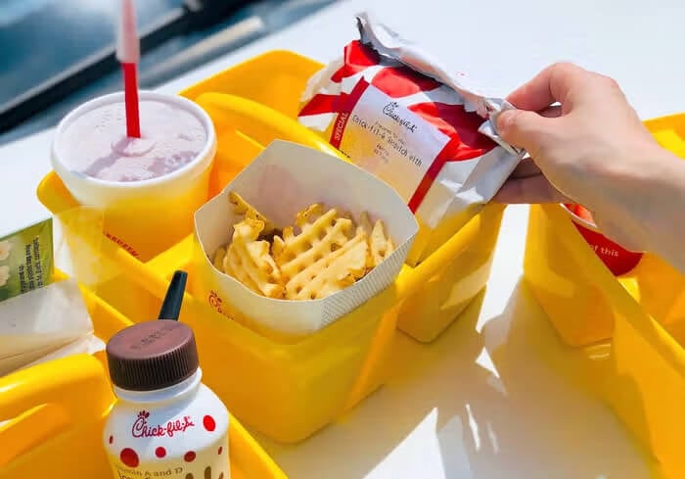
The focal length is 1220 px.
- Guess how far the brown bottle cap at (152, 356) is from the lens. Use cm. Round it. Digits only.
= 55
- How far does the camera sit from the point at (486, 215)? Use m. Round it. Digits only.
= 0.72
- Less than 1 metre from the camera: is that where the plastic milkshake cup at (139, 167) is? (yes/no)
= Yes
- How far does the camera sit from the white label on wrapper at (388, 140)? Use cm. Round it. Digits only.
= 73
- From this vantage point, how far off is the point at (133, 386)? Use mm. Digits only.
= 556
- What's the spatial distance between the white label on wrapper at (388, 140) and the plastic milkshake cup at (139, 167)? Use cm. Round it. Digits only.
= 15
